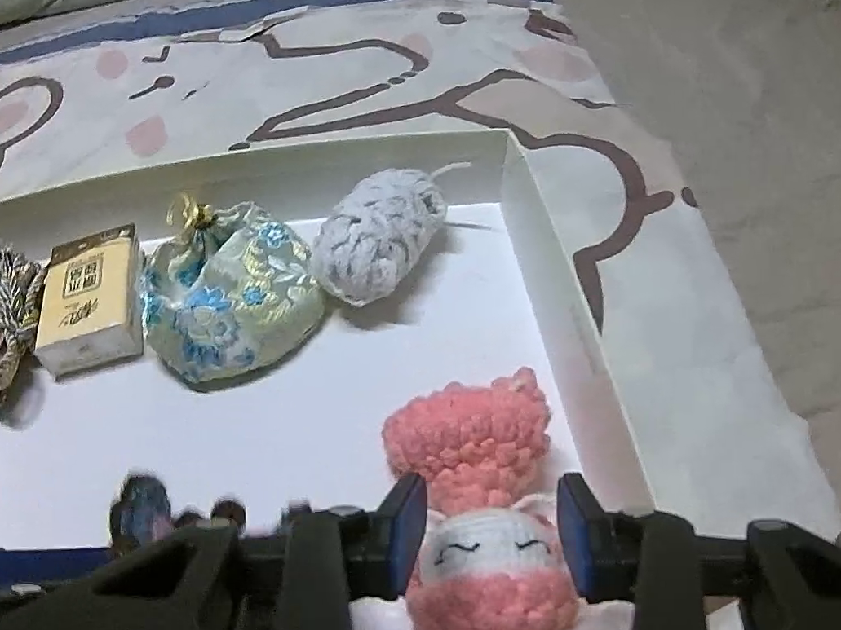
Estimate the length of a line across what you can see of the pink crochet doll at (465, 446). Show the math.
Real size ≈ 5.7 cm
Opposite edges: (390, 463), (545, 430)
Size in the image = √((545 - 390)² + (463 - 430)²) = 158 px
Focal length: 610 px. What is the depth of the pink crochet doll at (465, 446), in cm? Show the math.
Depth = focal length × real size / size in the image = 610 × 5.7 / 158 = 22.0 cm
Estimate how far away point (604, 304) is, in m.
0.297
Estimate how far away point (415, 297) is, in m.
0.298
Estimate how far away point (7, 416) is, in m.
0.228
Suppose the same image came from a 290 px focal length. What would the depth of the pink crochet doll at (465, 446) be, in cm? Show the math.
Depth = focal length × real size / size in the image = 290 × 5.7 / 158 = 10.5 cm
